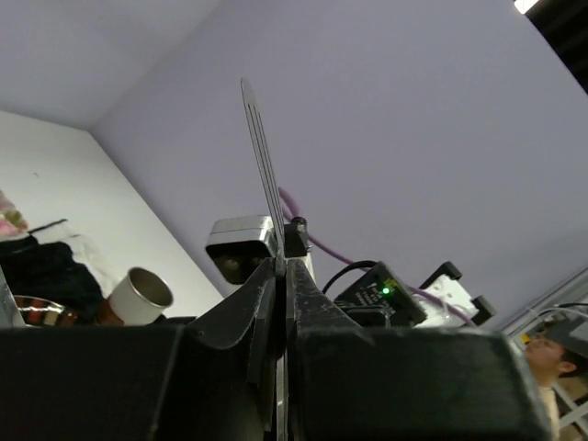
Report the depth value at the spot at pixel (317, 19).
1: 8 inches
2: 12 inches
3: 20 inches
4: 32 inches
4
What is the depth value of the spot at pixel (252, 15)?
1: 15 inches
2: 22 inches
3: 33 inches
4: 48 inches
3
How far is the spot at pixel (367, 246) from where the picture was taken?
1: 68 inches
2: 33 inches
2
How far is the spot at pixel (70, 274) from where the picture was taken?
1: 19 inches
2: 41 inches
1
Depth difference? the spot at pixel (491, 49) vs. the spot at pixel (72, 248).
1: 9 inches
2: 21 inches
1
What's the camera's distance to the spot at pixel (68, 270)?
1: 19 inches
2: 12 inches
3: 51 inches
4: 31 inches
1
